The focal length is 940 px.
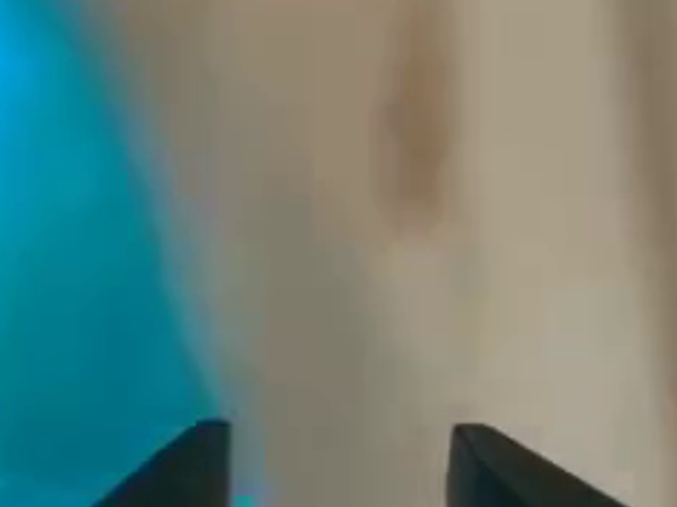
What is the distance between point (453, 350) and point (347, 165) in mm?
42

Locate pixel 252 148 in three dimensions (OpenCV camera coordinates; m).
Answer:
(-0.018, -0.021, 0.186)

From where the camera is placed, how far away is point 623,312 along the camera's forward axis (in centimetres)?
19.6

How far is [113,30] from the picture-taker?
0.611 ft

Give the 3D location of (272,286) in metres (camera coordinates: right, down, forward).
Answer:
(-0.013, 0.006, 0.179)

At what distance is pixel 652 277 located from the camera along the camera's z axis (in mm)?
200

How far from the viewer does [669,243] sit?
203mm

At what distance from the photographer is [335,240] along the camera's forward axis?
0.185 m

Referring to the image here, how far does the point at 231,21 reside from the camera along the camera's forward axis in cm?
19.3

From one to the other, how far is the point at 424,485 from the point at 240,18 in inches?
3.95

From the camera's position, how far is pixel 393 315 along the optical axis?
18.3 cm

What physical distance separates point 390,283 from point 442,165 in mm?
28

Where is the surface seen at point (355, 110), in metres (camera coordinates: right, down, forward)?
(0.003, -0.029, 0.194)

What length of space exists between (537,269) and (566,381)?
0.077 feet

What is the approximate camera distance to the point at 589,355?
0.192 m

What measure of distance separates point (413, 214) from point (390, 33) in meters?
0.040

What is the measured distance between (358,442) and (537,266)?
0.174ft

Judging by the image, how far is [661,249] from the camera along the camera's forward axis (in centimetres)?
20.3
